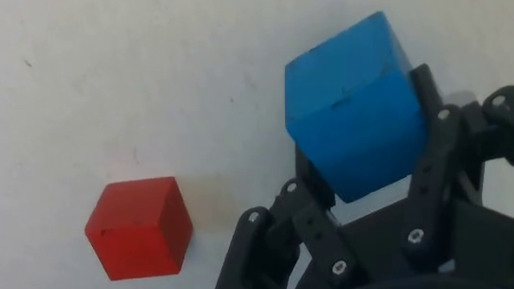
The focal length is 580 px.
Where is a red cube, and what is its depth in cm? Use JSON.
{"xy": [140, 227], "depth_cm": 36.7}
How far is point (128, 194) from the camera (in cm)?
39.6
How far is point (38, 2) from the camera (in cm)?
33.0
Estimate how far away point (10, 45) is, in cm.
34.7
